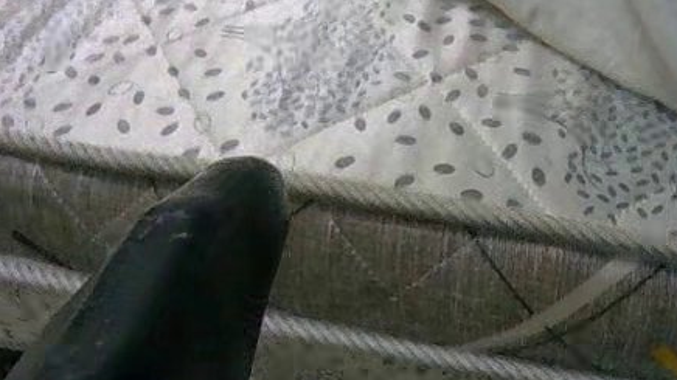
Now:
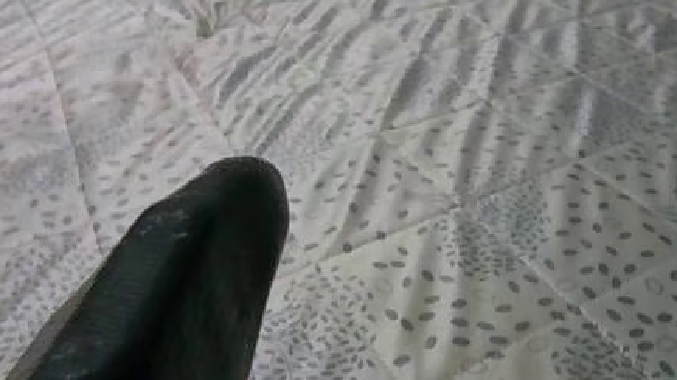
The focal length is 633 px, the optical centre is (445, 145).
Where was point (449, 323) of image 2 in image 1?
[466, 24]
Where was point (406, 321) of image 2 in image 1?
[423, 24]
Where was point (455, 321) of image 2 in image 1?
[472, 22]
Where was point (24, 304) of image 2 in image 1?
[54, 19]
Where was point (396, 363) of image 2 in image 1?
[415, 56]
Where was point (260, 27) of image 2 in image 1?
out of view
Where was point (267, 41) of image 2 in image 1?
out of view
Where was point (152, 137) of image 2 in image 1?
out of view
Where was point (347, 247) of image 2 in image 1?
out of view
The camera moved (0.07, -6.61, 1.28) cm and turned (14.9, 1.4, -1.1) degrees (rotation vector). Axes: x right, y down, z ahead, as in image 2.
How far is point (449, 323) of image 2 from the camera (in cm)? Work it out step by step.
In image 1: (466, 24)
Lens distortion: small
With the camera's turn undone = (466, 24) rotated by (-14.9, -1.4, 1.1) degrees = (451, 190)
Disparity in y = 190 - 323 = -133 px
Pixels from centre = 190 - 145 = 45 px
Depth = (focal length * move down - pixels from centre * move ahead) / disparity = (633 * (-6.61) - 45 * 1.28) / (-133) = (-4184.13 - 57.6) / (-133) = -4241.73 / (-133) = 31.9 cm
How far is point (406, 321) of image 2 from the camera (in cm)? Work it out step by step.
In image 1: (423, 24)
Lens distortion: small
With the camera's turn undone = (423, 24) rotated by (-14.9, -1.4, 1.1) degrees = (409, 190)
Disparity in y = 190 - 321 = -131 px
Pixels from centre = 190 - 145 = 45 px
Depth = (focal length * move down - pixels from centre * move ahead) / disparity = (633 * (-6.61) - 45 * 1.28) / (-131) = (-4184.13 - 57.6) / (-131) = -4241.73 / (-131) = 32.4 cm
